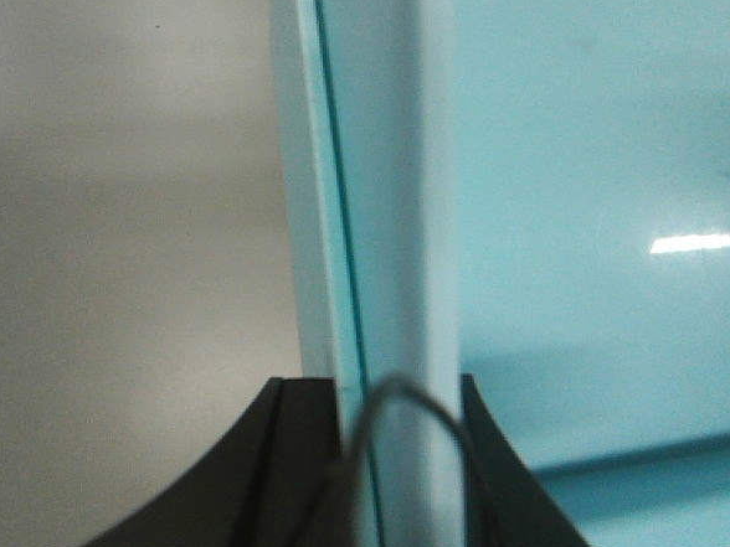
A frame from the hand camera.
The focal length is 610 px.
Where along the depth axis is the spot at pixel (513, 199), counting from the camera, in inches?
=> 6.5in
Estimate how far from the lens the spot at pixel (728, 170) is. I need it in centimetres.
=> 19.5cm
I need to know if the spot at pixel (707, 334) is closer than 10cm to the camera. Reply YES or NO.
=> NO
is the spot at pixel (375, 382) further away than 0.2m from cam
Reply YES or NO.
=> NO
